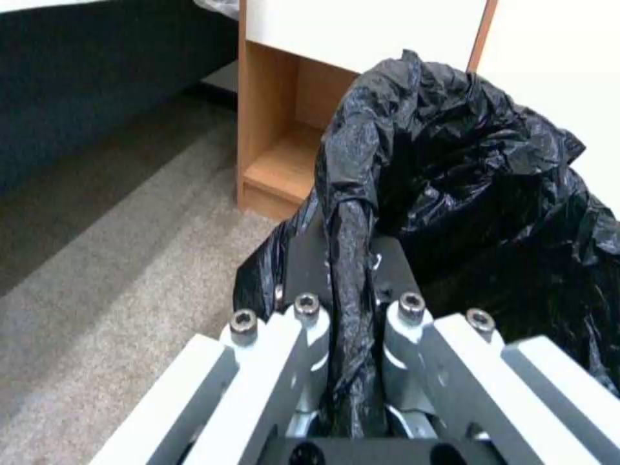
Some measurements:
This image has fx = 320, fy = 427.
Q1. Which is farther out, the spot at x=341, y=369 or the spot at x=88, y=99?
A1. The spot at x=88, y=99.

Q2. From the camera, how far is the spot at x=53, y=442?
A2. 14.7 in.

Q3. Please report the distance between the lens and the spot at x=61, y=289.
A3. 20.2 in.

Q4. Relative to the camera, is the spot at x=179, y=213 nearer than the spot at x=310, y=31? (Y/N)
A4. N.

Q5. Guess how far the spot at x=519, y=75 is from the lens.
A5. 18.1 in.

